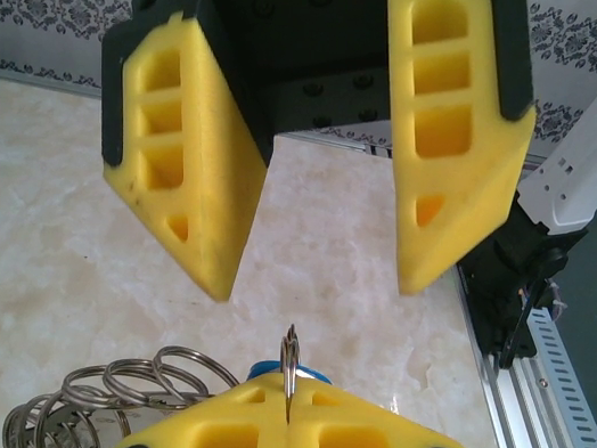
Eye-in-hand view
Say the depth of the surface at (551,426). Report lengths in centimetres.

47.7 centimetres.

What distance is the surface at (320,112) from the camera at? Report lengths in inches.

6.1 inches.

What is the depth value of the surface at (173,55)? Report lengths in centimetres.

10.7 centimetres.

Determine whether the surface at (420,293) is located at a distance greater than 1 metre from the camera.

No.

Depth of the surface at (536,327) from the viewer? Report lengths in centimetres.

56.4 centimetres.

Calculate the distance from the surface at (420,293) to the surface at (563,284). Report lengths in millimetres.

230 millimetres.

